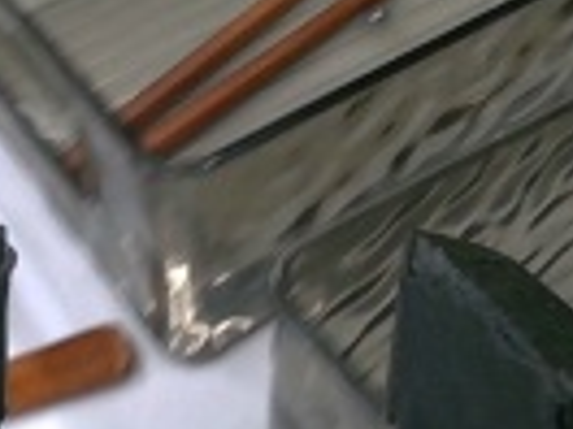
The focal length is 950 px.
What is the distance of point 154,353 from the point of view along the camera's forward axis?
9.40 inches

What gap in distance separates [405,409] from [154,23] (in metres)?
0.240

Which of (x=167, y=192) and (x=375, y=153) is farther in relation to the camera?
(x=375, y=153)

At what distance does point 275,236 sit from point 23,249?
8.4 cm

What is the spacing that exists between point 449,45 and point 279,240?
5.5 cm

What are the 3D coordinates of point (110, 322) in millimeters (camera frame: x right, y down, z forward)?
(-45, 28, 235)

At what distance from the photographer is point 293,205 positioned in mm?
208

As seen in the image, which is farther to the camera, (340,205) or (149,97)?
(149,97)

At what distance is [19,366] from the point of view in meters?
0.227

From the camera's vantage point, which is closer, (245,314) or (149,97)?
(245,314)

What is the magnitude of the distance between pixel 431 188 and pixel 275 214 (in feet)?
0.125

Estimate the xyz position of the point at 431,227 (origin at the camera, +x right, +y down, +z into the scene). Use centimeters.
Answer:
(2.7, 0.3, 19.3)

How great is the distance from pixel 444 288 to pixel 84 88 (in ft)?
0.387

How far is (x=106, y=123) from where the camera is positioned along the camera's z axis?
18.7cm

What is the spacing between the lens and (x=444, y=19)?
1.062 feet

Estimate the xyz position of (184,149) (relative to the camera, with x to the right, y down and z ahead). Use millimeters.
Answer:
(-31, -20, 283)

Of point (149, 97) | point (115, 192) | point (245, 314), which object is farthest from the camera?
point (149, 97)

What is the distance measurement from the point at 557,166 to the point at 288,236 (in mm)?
58

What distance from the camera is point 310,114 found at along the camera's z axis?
0.619 ft

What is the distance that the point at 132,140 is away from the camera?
0.184 m

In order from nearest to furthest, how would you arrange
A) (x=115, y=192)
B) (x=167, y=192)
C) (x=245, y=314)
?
(x=167, y=192) < (x=115, y=192) < (x=245, y=314)

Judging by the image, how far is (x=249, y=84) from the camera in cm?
29.4

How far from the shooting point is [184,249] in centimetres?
19.7
